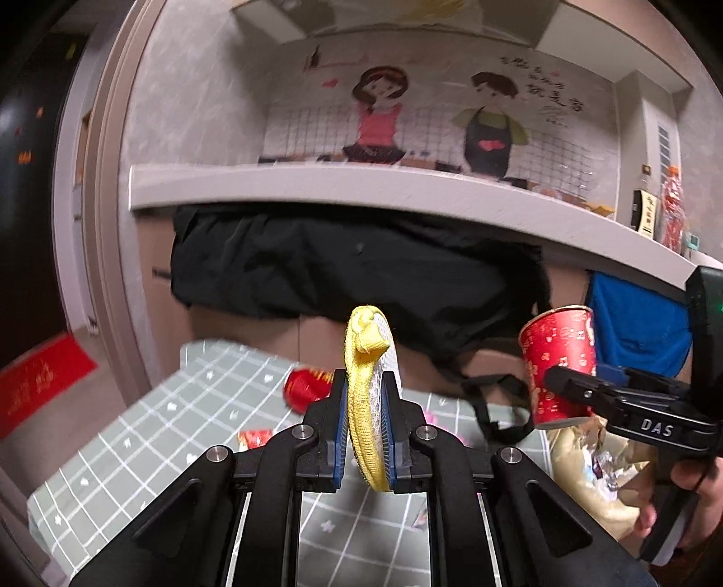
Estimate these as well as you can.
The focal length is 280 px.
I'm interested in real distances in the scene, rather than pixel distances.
Pixel (558, 323) and pixel (326, 354) sit about 37.2 cm from each other.
Between pixel (558, 323) and pixel (244, 383), the one more in the foreground is pixel (558, 323).
Measured point to point, pixel (542, 281) and pixel (244, 383) are 46.0 cm apart.
In camera coordinates, pixel (382, 527) has a depth of 21.8 cm.
Of the pair pixel (549, 230) and pixel (326, 354), the one farther out is pixel (326, 354).
The z-distance from the camera to pixel (423, 85) is 71.7 cm.
Seen from the camera, pixel (542, 281) lies at a depth of 29.0 cm.
The vector from pixel (423, 85) to pixel (549, 230) has a length of 78.9 cm.
